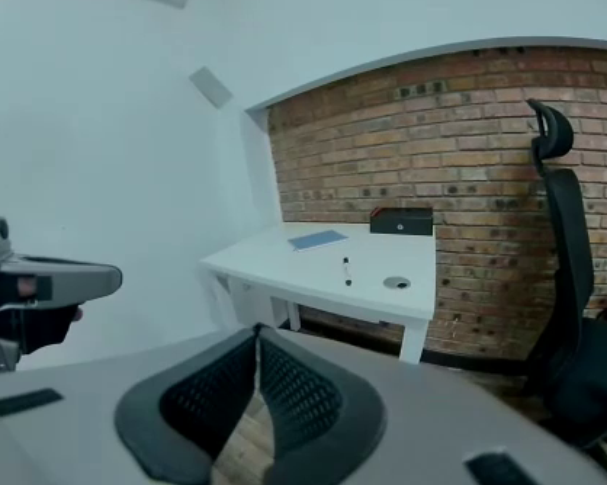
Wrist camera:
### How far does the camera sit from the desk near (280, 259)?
Approximately 76.5 centimeters.

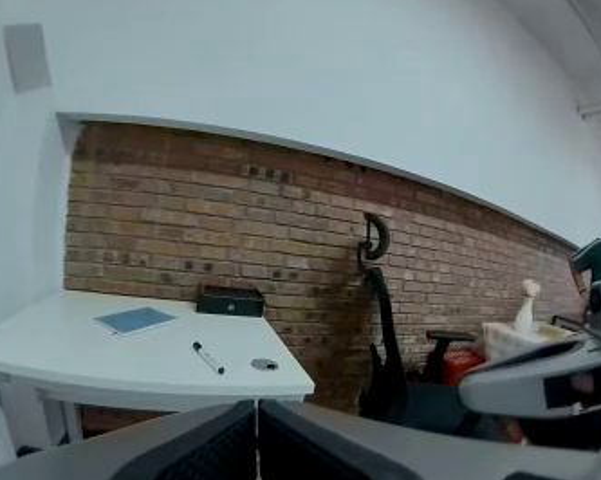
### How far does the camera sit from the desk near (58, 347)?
Approximately 43.1 centimeters.

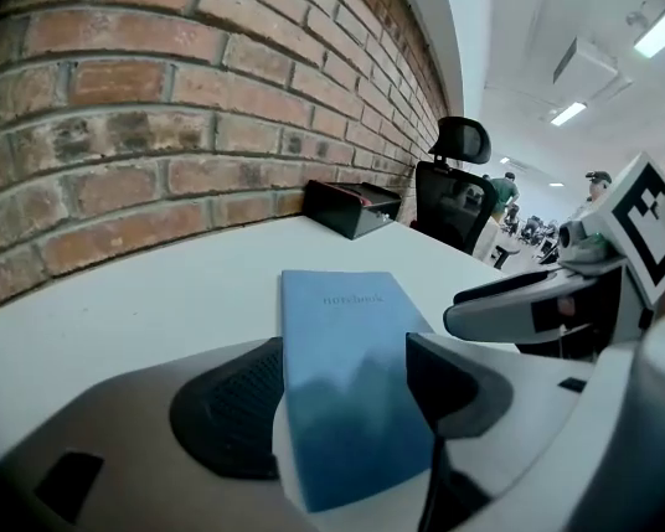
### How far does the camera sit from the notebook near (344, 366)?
Approximately 14.0 centimeters.

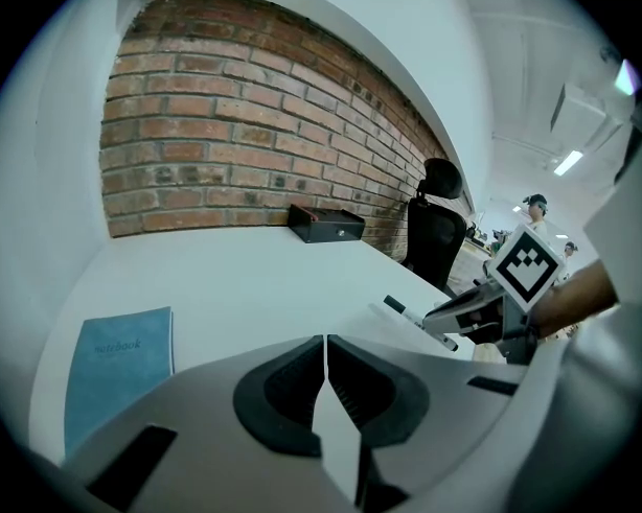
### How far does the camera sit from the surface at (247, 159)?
Approximately 37.3 centimeters.

